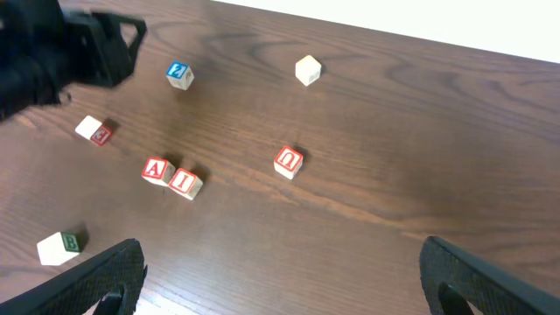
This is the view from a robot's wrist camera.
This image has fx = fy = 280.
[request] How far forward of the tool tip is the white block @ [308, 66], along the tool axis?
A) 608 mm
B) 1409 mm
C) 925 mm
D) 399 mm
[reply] D
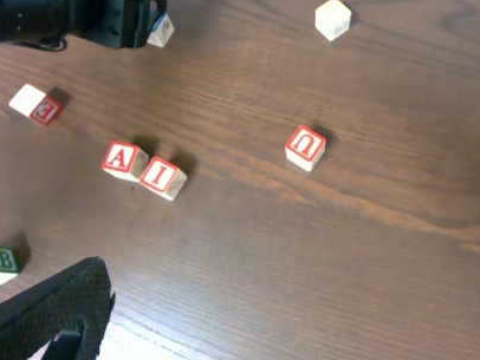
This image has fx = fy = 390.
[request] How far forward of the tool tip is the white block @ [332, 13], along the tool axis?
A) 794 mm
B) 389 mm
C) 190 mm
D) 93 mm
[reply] B
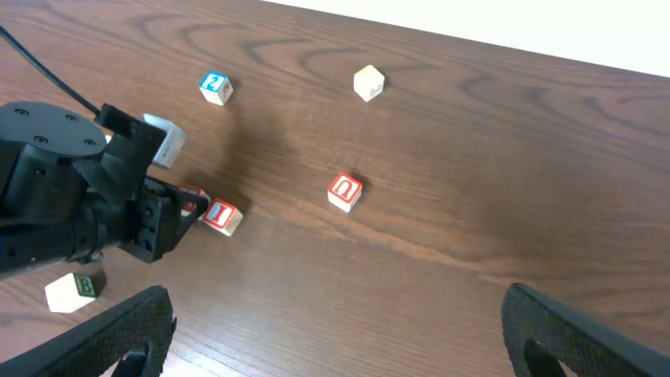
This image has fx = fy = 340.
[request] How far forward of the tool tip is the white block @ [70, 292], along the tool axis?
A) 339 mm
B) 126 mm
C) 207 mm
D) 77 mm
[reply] C
